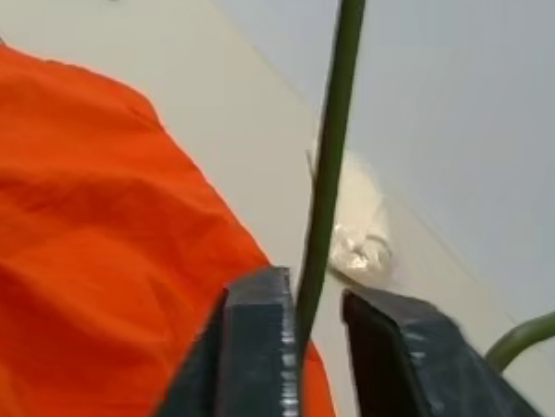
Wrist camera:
Is the spot at pixel (174, 342) nearer to the camera than the spot at pixel (257, 285), or the other way round?

the spot at pixel (257, 285)

Is the spot at pixel (507, 89) nearer to the camera than the spot at pixel (100, 347), or the other way round?

the spot at pixel (100, 347)

Is the spot at pixel (115, 362) nearer to the camera than the spot at pixel (218, 163), or the other way round?

the spot at pixel (115, 362)

Judging from the image, how far is the spot at pixel (218, 163) from the spot at pixel (100, 347)? Roughly is fine.

0.29 meters

Less than 0.2 meters from the camera: is that where the spot at pixel (94, 229) is? (yes/no)

no

